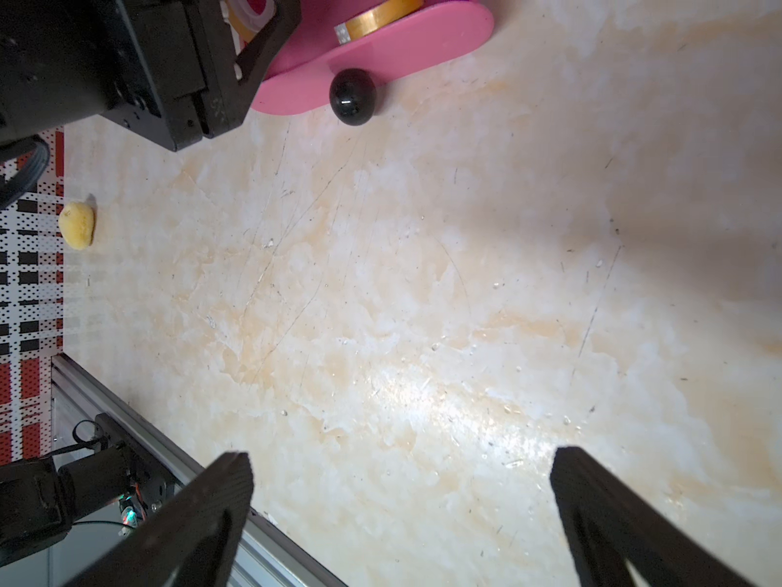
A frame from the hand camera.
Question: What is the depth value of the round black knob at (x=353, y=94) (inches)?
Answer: 8.1 inches

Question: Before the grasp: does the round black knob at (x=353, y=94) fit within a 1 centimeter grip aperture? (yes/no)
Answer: no

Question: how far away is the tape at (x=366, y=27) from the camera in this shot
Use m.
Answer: 0.175 meters

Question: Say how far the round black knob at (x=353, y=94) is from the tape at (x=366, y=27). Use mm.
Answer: 36 millimeters

